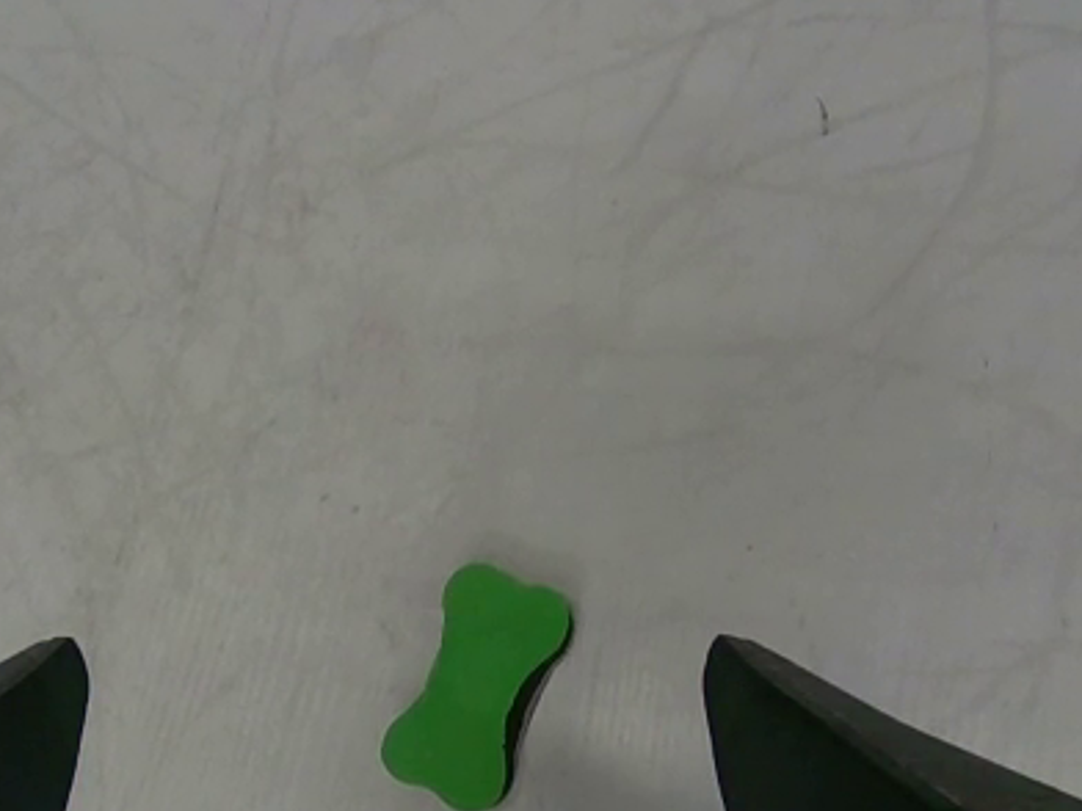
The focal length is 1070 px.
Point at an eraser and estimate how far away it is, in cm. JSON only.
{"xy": [478, 685], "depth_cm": 32.2}
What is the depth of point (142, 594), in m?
0.384
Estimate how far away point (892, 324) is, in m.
0.323
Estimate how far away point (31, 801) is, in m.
0.129
